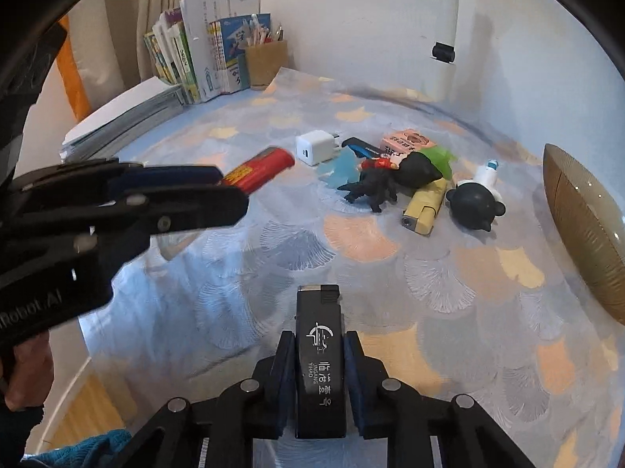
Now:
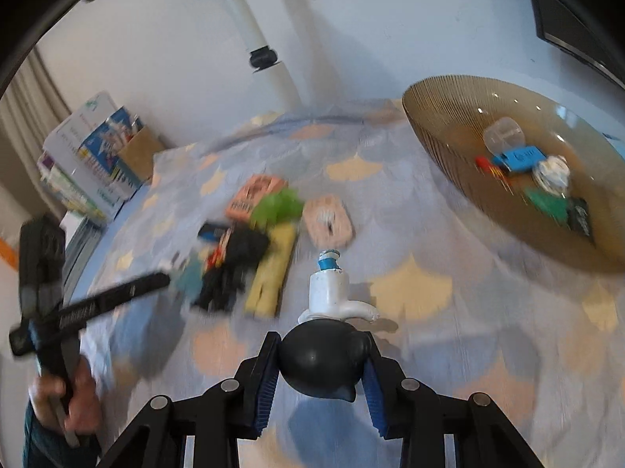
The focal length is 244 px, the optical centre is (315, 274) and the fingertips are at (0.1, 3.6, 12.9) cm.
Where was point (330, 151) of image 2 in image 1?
[466, 148]
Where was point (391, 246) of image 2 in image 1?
[510, 234]
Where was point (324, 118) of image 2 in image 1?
[464, 124]
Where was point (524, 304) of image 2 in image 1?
[575, 315]
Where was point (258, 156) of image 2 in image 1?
[407, 118]
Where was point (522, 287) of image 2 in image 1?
[576, 305]
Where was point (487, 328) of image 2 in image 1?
[556, 315]
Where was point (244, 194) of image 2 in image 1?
[403, 137]
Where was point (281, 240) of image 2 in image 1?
[439, 184]
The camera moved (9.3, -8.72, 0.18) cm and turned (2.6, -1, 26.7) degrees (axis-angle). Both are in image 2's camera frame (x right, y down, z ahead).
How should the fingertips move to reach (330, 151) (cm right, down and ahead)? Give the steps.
Same point in image 1: (466, 148)
Lens distortion: too large to triangulate
Depth by eye ≈ 24.3 cm
Right of the camera ≈ 1.7 cm
Down from the camera ≈ -13.6 cm
From the fingertips = (right, down, depth) − fingertips = (1.7, -13.6, 24.3) − (0.1, 3.6, 12.9) = (1.6, -17.2, 11.4) cm
Between the fingers? no
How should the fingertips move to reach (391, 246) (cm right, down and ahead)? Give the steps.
Same point in image 1: (510, 234)
Lens distortion: too large to triangulate
Depth by eye ≈ 16.8 cm
Right of the camera ≈ 5.5 cm
Down from the camera ≈ -2.1 cm
From the fingertips = (right, down, depth) − fingertips = (5.5, -2.1, 16.8) − (0.1, 3.6, 12.9) = (5.4, -5.7, 3.9) cm
Between the fingers? no
